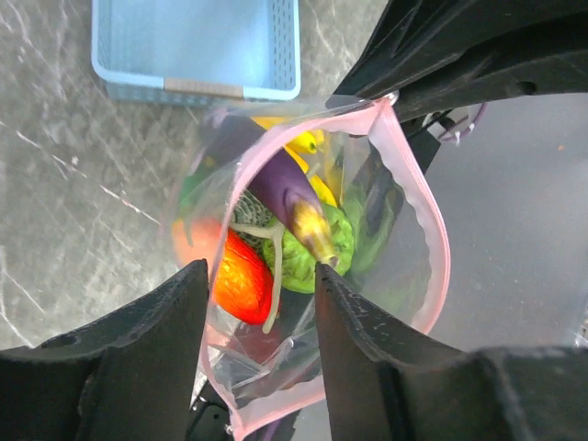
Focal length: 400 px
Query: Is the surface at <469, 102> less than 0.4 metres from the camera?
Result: yes
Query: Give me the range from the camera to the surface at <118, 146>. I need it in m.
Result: 0.439 metres.
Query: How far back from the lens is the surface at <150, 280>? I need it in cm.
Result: The surface at <150, 280> sits about 43.7 centimetres away.
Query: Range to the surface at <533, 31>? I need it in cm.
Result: Depth: 14.6 centimetres.
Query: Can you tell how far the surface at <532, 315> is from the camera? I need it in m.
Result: Maybe 0.632 metres.
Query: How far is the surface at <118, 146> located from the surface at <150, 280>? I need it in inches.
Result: Somewhere around 6.1 inches.
